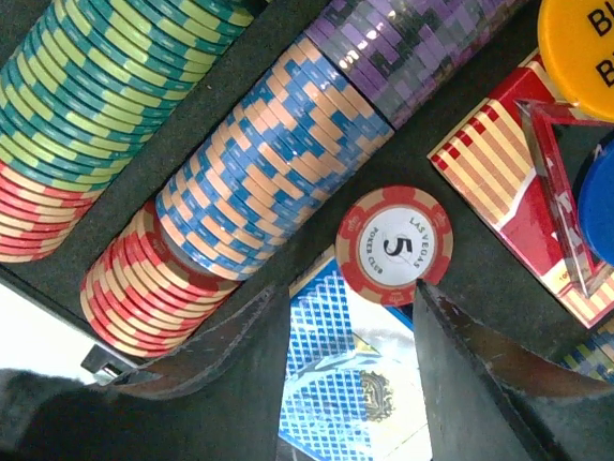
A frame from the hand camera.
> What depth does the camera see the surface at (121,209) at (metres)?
0.151 m
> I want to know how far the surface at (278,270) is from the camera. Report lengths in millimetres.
159 mm
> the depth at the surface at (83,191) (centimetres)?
14.1 cm
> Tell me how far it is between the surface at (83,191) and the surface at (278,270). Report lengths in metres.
0.063 m
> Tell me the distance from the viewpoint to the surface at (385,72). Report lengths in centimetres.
11.9 cm
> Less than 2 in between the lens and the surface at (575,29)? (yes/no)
No
